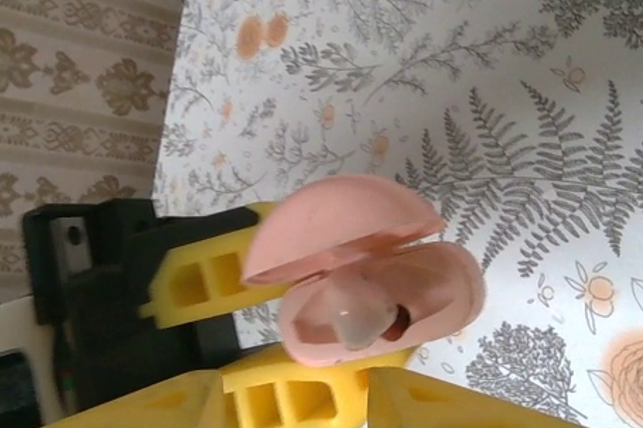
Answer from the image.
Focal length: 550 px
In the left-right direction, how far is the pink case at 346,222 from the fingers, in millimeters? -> The arm's lateral step to align the jaws with the pink case at 346,222 is 11 millimeters right.
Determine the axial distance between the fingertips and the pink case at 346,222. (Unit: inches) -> Measured along the approach axis, the fingertips are short of the pink case at 346,222 by 1.1 inches.
